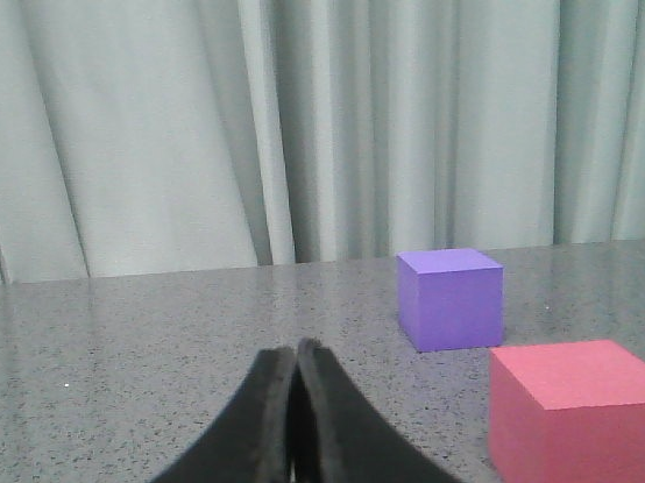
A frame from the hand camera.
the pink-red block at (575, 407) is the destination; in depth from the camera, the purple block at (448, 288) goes closer
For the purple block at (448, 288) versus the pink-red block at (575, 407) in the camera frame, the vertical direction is up.
